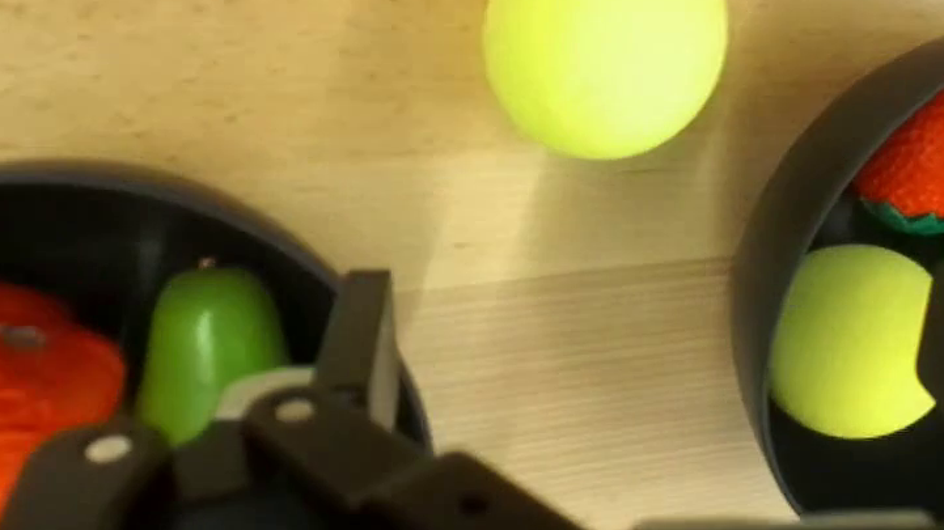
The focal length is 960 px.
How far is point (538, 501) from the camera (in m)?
0.088
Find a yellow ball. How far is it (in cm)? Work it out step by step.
Pixel: (845, 339)
Endpoints: (848, 245), (852, 438)
Size in the image = sqrt((852 - 848)**2 + (438 - 245)**2) = 193 px
Real size ~ 5.8 cm
Depth = focal length * real size / size in the image = 960 * 5.8 / 193 = 28.8 cm
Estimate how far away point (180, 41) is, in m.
0.248
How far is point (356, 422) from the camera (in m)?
0.108
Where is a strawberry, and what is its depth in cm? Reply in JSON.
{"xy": [943, 149], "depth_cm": 26.7}
